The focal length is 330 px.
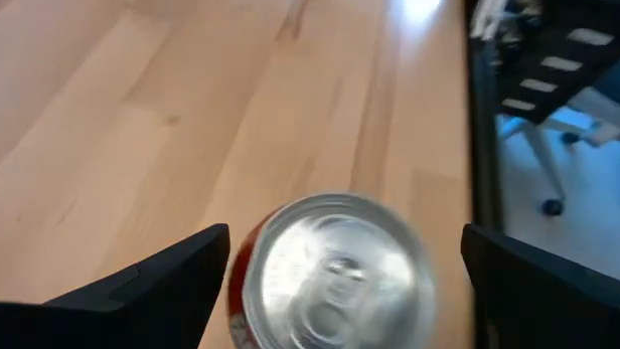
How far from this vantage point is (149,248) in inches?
8.04

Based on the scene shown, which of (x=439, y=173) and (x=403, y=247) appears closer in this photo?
(x=403, y=247)

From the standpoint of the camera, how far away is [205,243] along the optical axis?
0.088 metres

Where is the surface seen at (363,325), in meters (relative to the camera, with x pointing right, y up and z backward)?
(0.014, -0.039, -0.083)

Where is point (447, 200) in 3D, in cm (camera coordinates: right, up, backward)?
(10.6, -2.0, -24.9)

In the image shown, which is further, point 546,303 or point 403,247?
point 403,247

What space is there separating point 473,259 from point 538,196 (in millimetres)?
1485

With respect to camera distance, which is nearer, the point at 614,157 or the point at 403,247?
the point at 403,247

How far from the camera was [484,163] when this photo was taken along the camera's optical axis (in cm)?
26.7

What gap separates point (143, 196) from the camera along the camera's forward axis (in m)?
0.220

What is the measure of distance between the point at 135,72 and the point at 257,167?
136mm

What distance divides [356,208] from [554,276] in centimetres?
5.0

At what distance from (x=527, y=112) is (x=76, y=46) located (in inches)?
24.25

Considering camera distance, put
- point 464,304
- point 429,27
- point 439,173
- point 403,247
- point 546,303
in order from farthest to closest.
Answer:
point 429,27 > point 439,173 > point 464,304 > point 403,247 > point 546,303

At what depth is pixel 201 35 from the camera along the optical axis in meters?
0.302

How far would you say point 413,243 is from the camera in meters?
0.096

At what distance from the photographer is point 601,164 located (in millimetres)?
1420

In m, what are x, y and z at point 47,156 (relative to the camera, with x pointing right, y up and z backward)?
(-0.183, 0.013, -0.226)

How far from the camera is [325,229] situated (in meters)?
0.094

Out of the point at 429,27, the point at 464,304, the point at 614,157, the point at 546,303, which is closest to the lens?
the point at 546,303

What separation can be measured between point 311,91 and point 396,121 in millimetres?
78

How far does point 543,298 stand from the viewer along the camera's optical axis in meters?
0.071

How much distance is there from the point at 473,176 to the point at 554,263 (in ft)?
0.677
